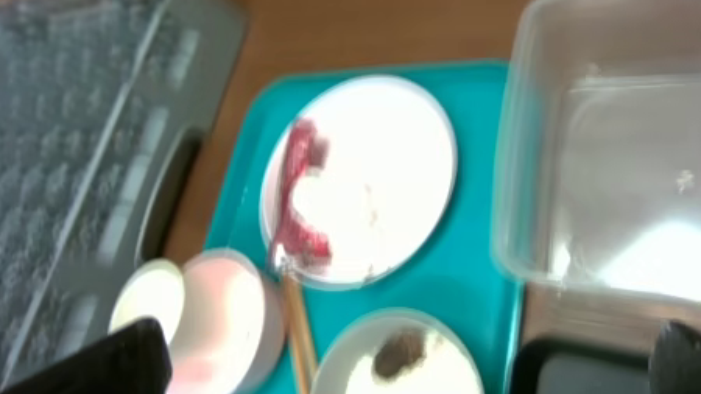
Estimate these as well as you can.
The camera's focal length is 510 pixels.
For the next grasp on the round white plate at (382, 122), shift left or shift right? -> left
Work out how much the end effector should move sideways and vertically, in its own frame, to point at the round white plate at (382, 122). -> 1.0in left; 3.4in down
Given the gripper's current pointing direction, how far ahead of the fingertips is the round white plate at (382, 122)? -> about 14.2in
